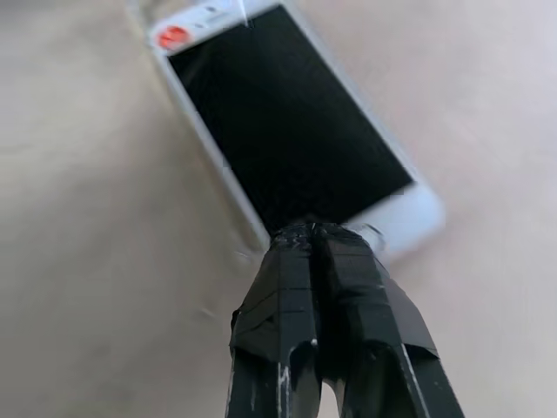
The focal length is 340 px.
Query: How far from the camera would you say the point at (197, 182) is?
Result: 0.121 meters
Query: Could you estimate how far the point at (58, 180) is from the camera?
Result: 0.119 meters
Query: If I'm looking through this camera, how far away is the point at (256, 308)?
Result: 0.064 meters
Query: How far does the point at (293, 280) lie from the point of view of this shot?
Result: 0.066 meters
